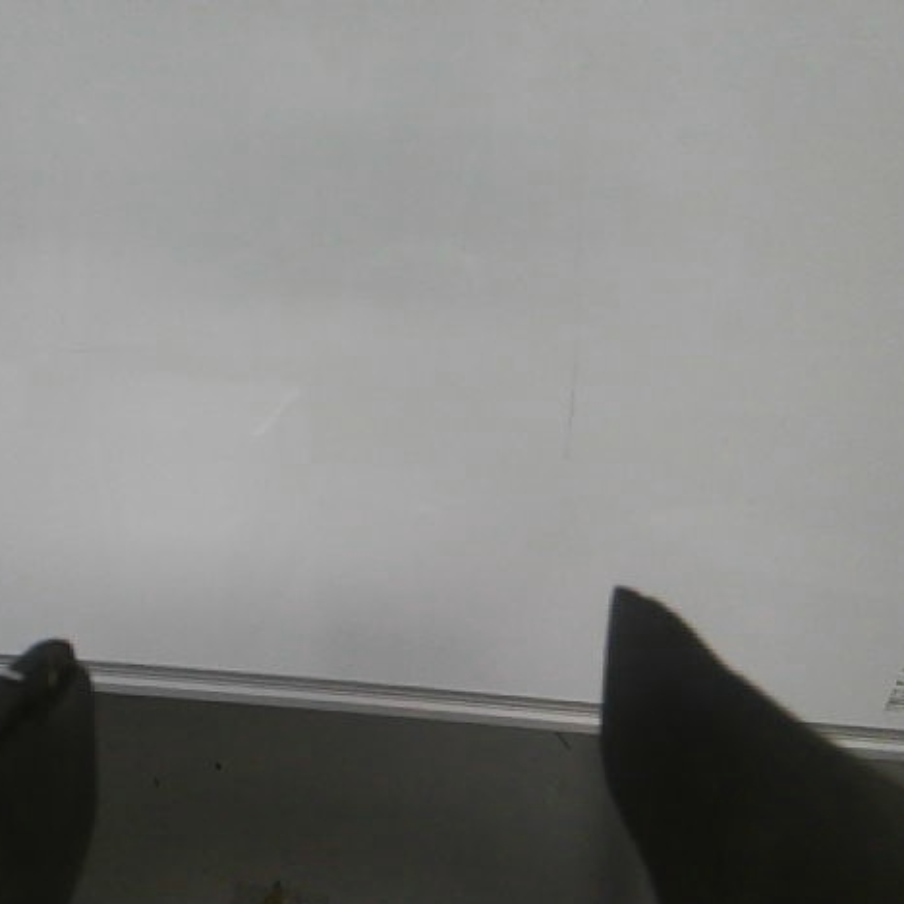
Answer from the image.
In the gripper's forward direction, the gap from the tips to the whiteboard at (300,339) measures 227 mm.
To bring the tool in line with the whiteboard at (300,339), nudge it left.
